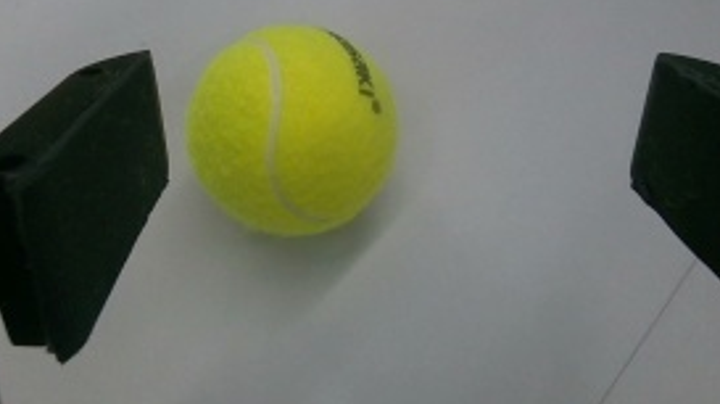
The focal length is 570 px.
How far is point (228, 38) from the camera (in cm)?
23.4
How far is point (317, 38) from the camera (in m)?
0.17
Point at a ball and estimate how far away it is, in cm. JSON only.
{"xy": [291, 130], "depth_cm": 15.5}
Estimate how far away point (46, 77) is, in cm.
21.7
